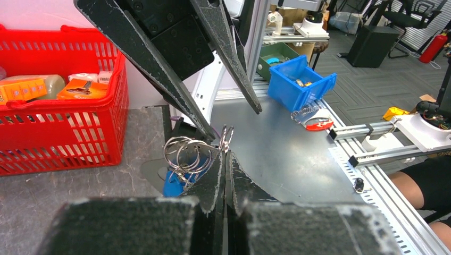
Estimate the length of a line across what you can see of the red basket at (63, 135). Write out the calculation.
True size ~ 36.5 cm
Edges: (64, 26), (64, 169)
Size in the image = 169 - 26 = 143 px
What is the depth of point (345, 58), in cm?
309.3
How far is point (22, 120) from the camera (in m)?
0.433
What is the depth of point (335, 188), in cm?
62.1
